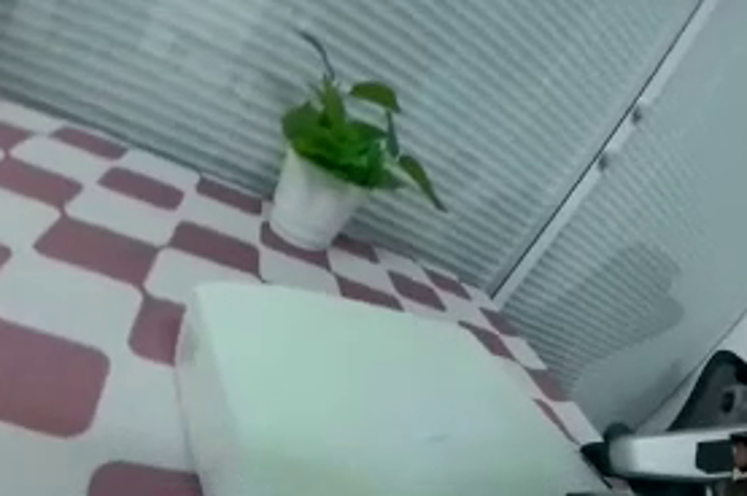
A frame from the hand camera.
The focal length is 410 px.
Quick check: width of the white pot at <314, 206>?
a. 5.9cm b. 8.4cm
b
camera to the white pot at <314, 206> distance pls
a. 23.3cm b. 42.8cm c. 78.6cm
b
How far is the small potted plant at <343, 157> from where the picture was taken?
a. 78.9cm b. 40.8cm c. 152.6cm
b
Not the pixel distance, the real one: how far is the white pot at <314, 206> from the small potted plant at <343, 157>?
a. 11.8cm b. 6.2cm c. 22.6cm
b
